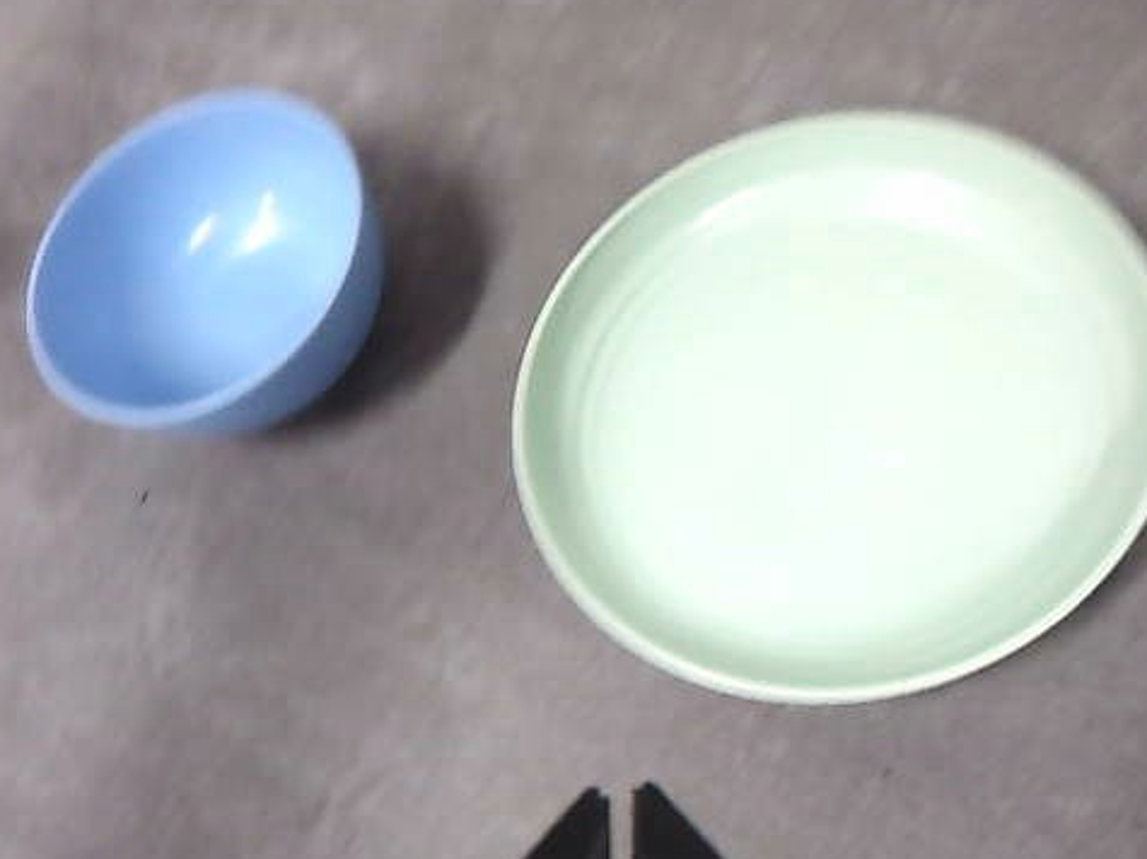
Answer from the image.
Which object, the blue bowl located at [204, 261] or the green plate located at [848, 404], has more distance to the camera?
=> the blue bowl
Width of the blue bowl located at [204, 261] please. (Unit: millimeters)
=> 129 millimeters
